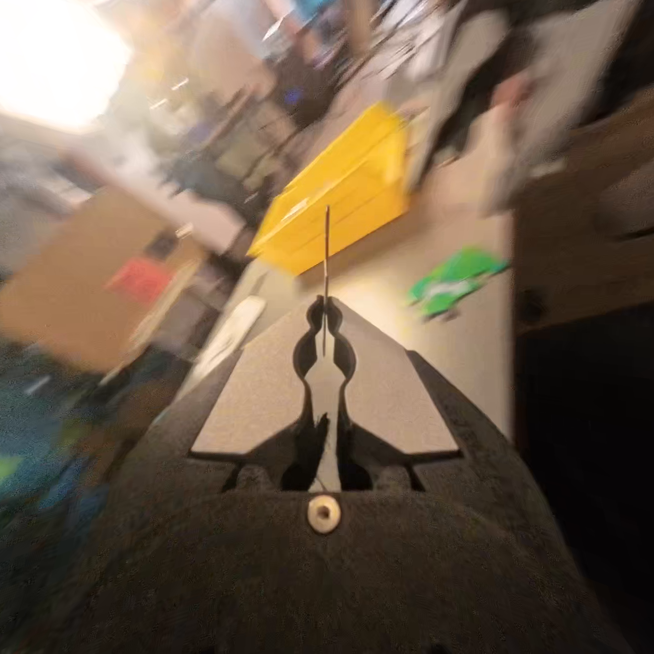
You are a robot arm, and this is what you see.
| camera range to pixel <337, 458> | 270 millimeters |
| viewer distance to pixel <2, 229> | 2978 millimeters |
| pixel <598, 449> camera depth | 200 millimeters |
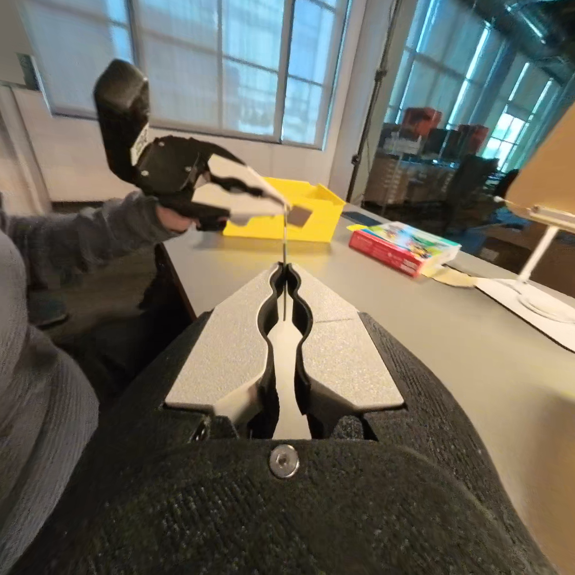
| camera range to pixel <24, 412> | 179 millimeters |
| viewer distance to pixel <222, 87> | 2640 millimeters |
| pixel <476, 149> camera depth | 4218 millimeters |
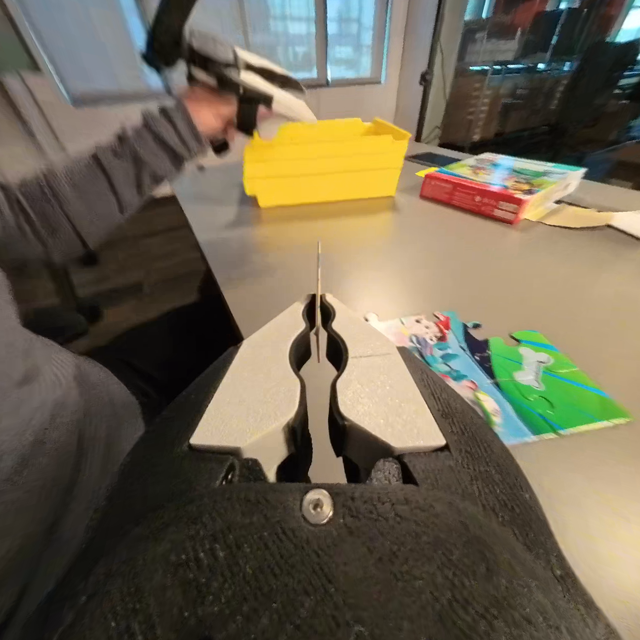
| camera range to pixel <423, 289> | 307 millimeters |
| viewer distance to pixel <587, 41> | 3071 millimeters |
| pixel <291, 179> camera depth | 480 millimeters |
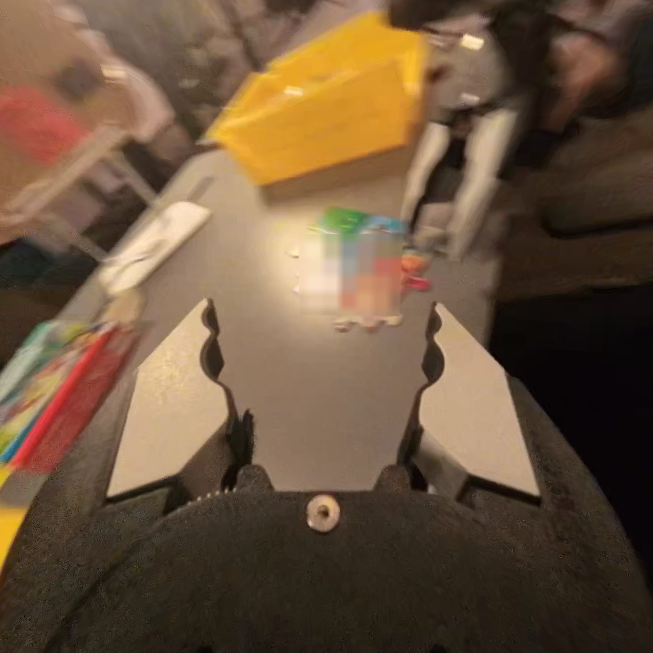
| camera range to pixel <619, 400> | 215 millimeters |
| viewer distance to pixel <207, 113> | 2639 millimeters |
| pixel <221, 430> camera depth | 69 millimeters |
